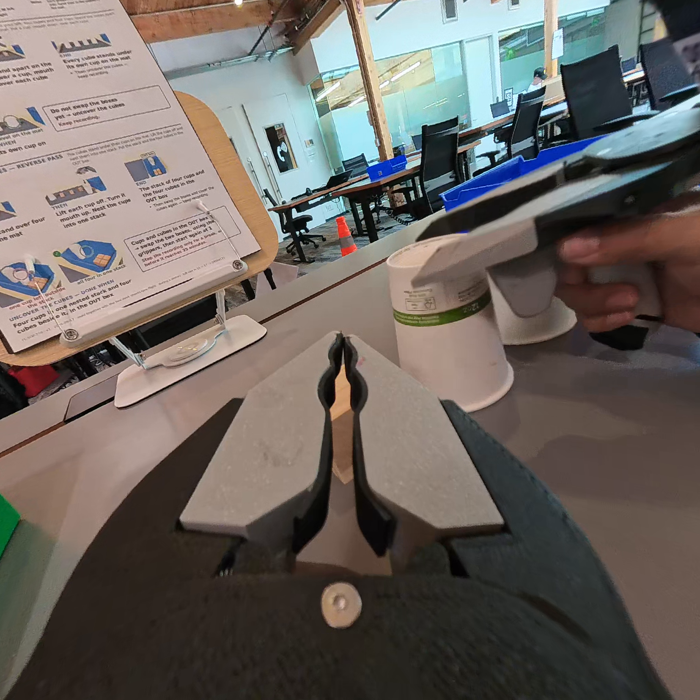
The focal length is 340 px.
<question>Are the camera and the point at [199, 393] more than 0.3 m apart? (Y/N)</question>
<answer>Y.</answer>
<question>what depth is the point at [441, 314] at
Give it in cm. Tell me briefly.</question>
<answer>The point at [441, 314] is at a depth of 22.3 cm.</answer>
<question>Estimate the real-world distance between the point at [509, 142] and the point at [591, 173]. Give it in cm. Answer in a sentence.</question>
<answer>The actual distance between the point at [509, 142] and the point at [591, 173] is close to 395.0 cm.</answer>
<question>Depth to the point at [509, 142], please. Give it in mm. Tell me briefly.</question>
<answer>The point at [509, 142] sits 3375 mm from the camera.</answer>
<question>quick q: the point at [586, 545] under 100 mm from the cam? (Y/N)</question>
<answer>Y.</answer>
